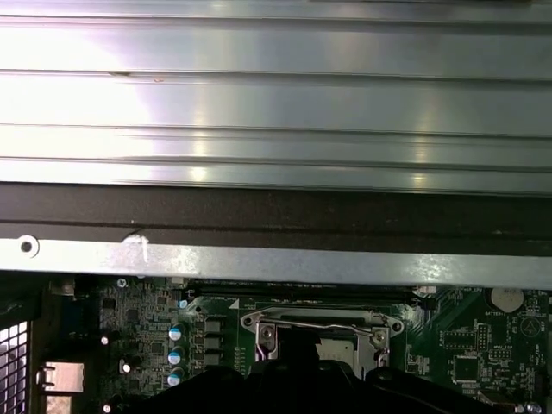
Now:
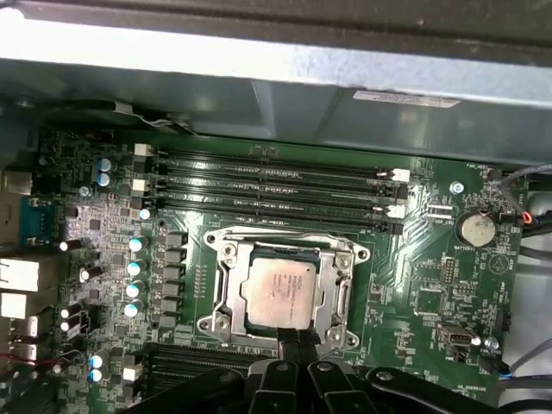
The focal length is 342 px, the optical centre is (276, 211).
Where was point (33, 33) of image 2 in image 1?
[156, 258]
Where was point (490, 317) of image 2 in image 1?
[529, 381]
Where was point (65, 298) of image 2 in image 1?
[105, 390]
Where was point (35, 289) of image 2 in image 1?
[81, 389]
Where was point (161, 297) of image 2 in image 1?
hidden
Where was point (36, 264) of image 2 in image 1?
[82, 365]
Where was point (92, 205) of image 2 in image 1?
[129, 295]
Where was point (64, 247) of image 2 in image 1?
[104, 342]
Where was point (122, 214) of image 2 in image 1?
[159, 302]
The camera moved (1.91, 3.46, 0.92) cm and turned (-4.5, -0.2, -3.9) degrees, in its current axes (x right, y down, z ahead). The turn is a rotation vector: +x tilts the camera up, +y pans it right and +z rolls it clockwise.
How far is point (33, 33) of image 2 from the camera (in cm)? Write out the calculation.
In image 1: (156, 258)
Lens distortion: small
Without the rotation = (156, 258) rotated by (4.5, 0.2, 3.9) degrees = (156, 223)
Disparity in y = 223 - 33 = 190 px
Pixels from centre = 223 - 211 = 12 px
Depth = (focal length * move down - pixels from centre * move ahead) / disparity = (342 * 3.46 - 12 * 0.92) / 190 = (1183.32 - 11.04) / 190 = 1172.28 / 190 = 6.2 cm
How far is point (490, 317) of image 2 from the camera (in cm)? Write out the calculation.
In image 1: (529, 381)
Lens distortion: small
Without the rotation = (529, 381) rotated by (4.5, 0.2, 3.9) degrees = (511, 365)
Disparity in y = 365 - 317 = 48 px
Pixels from centre = 365 - 211 = 154 px
Depth = (focal length * move down - pixels from centre * move ahead) / disparity = (342 * 3.46 - 154 * 0.92) / 48 = (1183.32 - 141.68) / 48 = 1041.64 / 48 = 21.7 cm
